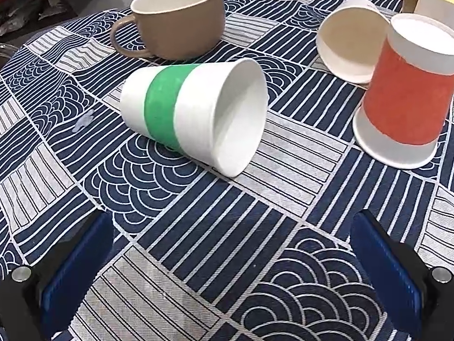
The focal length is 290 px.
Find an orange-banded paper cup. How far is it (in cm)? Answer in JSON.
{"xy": [407, 91], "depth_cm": 15.5}
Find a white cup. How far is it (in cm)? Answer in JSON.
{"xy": [350, 44], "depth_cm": 25.2}
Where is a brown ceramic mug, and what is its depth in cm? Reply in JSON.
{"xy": [179, 20], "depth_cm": 26.0}
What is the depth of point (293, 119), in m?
0.237
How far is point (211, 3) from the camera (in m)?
0.267
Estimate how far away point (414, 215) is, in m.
0.162
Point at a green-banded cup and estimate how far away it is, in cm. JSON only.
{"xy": [193, 115], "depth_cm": 16.5}
